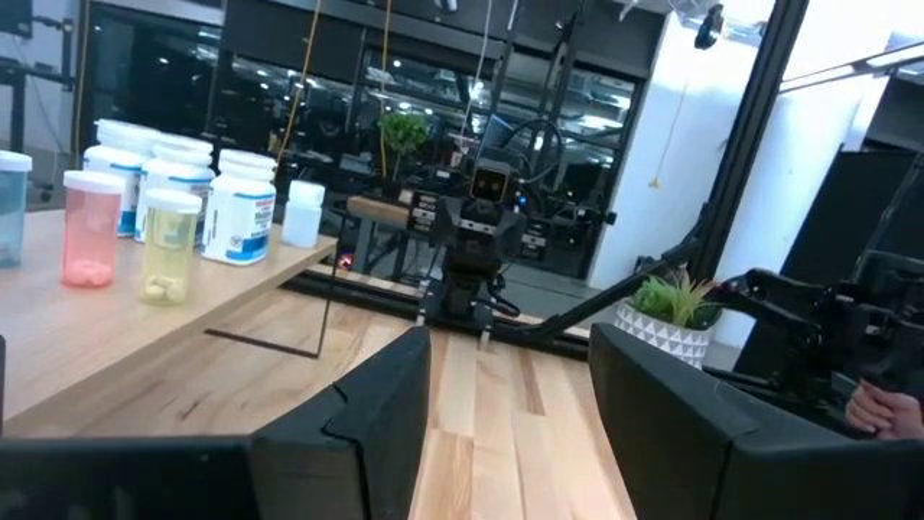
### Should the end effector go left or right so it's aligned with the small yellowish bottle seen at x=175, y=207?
Left!

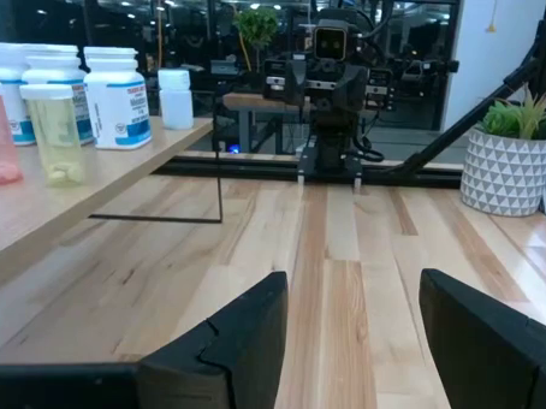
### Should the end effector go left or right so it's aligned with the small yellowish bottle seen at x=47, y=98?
Left!

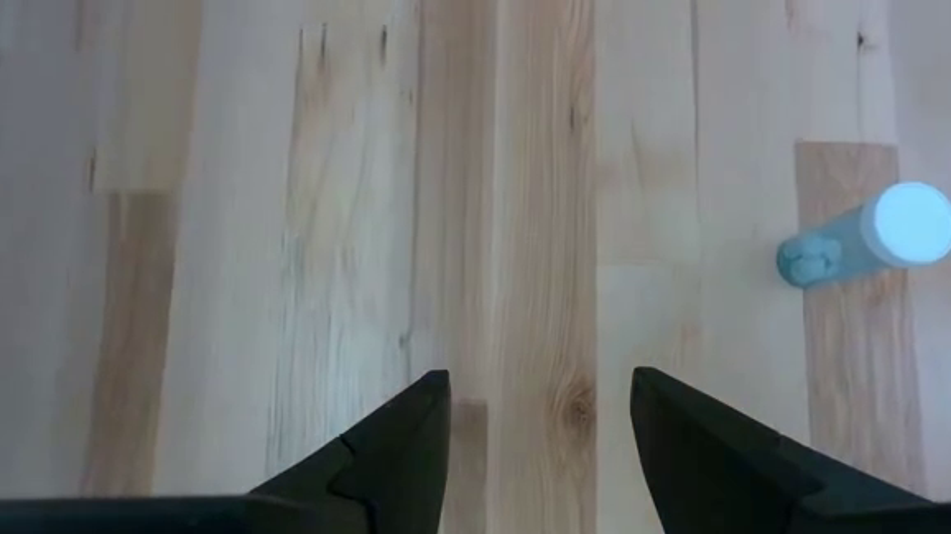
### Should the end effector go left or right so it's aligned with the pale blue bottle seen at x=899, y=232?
Right!

